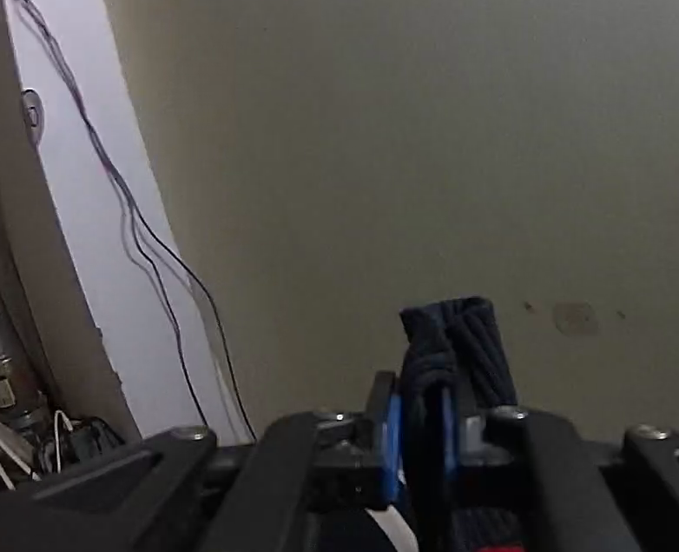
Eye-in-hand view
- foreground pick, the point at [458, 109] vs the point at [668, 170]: the point at [668, 170]
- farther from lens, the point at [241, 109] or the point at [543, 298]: the point at [241, 109]
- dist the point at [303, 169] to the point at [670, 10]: 13.8 inches
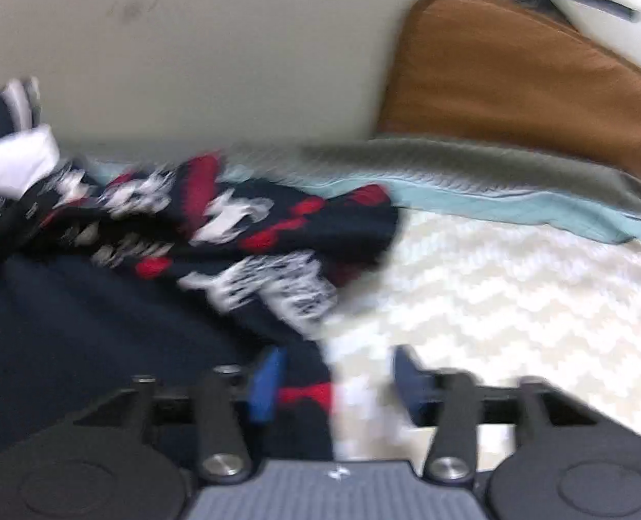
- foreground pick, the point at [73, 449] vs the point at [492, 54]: the point at [73, 449]
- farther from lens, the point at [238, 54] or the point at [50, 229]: the point at [238, 54]
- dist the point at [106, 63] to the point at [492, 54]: 21.0 inches
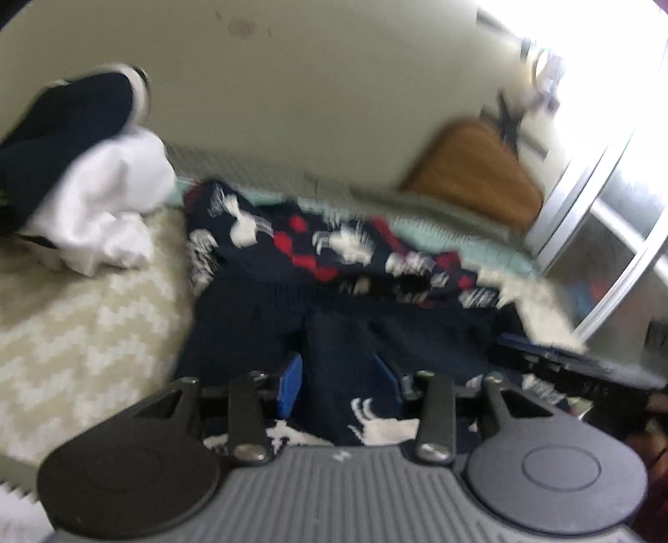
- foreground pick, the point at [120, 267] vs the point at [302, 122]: the point at [120, 267]
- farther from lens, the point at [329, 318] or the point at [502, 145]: the point at [502, 145]
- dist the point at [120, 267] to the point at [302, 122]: 13.3 inches
